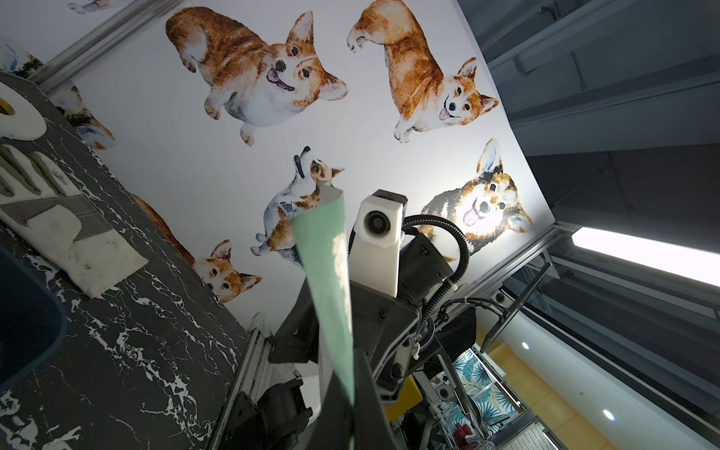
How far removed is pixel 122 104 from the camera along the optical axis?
598mm

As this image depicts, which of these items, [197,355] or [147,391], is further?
[197,355]

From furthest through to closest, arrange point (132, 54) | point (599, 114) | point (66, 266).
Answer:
point (599, 114) > point (132, 54) > point (66, 266)

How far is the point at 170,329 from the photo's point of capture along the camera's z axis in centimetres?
47.0

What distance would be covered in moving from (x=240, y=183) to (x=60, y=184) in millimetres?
313

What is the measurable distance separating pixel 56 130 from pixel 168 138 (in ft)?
0.605

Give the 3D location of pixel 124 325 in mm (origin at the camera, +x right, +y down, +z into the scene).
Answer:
(-362, 158, 400)

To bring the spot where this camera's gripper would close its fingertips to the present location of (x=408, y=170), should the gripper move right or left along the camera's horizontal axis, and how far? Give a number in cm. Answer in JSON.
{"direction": "right", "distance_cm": 16.0}

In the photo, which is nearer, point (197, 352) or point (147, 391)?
point (147, 391)

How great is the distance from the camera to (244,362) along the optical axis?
596 millimetres

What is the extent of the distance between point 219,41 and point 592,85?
285.0 cm

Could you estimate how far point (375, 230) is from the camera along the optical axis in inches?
8.24

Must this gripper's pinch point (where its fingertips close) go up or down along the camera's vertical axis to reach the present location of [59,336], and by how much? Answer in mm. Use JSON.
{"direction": "down", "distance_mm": 64}

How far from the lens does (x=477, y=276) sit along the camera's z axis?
783mm

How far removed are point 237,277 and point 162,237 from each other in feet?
0.661

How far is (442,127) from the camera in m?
0.709

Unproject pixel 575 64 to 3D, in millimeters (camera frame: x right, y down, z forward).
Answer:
(1890, -1233, 2124)

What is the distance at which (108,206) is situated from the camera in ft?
1.664

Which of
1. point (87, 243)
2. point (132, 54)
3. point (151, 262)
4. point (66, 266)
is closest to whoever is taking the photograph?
point (66, 266)

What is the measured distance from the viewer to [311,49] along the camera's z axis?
2.091ft

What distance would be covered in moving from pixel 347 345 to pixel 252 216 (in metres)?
0.670

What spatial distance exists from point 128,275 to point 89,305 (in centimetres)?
8.6

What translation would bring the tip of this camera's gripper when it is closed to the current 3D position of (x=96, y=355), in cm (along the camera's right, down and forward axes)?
(-34.9, 12.3, 24.8)

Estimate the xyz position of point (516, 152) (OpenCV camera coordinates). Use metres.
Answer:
(0.484, -0.187, 0.741)

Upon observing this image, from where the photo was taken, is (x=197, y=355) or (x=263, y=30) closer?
(x=197, y=355)

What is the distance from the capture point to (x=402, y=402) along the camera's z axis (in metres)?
0.897

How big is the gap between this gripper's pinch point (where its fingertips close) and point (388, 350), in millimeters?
84
